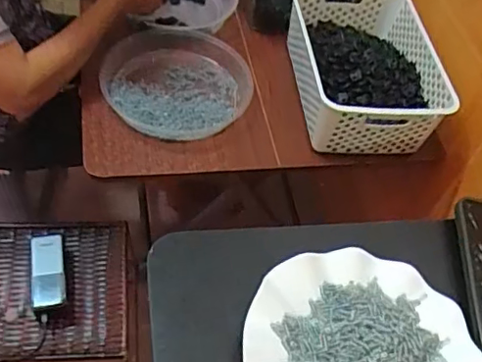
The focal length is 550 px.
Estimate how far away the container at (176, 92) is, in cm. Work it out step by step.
Endpoints: (99, 85), (253, 85)
Real size ~ 24.4 cm
Size in pixels = 253 - 99 = 154 px
Depth = focal length * real size / size in pixels = 550 * 24.4 / 154 = 87.1 cm
